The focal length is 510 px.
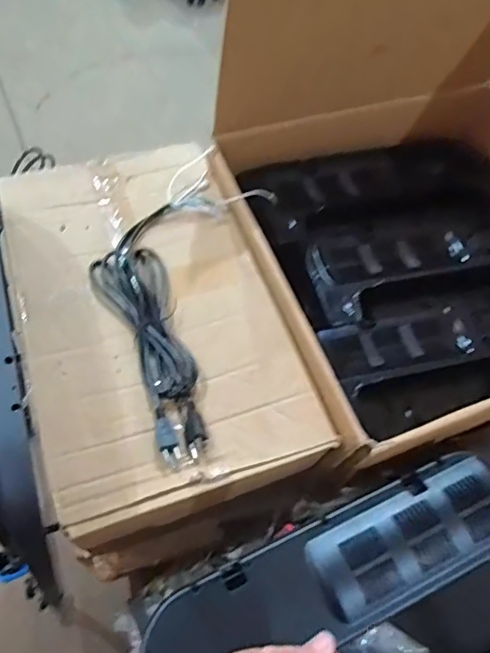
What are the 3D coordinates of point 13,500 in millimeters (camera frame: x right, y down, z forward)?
(-219, 164, 469)

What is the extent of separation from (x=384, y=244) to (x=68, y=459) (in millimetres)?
599

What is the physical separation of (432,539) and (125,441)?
14.43 inches

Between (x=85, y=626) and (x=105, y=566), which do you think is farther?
(x=85, y=626)

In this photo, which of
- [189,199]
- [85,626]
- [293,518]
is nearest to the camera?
[293,518]

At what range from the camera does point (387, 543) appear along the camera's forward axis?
58.8 cm

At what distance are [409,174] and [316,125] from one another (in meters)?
0.189

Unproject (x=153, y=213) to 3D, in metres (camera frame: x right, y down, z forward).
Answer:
(-0.141, -0.174, 0.763)

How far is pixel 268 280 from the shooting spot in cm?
72.0

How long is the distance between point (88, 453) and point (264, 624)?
262 mm

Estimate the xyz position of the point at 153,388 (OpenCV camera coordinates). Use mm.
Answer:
(-119, 78, 650)

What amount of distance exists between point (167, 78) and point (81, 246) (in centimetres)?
152.6

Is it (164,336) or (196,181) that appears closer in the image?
(164,336)

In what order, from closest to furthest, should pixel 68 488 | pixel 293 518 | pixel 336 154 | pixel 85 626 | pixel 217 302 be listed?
1. pixel 68 488
2. pixel 293 518
3. pixel 217 302
4. pixel 336 154
5. pixel 85 626

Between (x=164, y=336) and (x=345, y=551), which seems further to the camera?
(x=164, y=336)

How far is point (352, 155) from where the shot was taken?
3.031 ft

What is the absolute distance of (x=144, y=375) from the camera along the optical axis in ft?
2.156

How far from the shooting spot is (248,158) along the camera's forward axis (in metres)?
0.870

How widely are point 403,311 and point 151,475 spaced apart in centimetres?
48.4

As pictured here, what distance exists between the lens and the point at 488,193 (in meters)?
0.927

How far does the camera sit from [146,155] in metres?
0.797

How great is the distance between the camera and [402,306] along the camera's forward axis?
84.5cm

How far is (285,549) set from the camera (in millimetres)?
575
